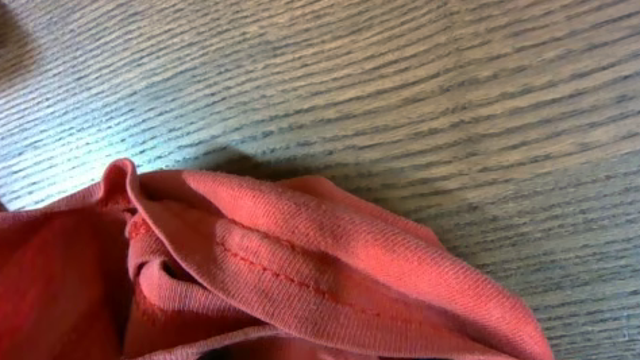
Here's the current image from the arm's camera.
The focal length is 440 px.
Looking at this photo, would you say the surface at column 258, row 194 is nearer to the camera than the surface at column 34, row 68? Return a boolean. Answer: true
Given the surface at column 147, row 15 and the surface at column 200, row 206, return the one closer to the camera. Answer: the surface at column 200, row 206
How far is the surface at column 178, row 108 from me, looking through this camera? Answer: 12.3 centimeters
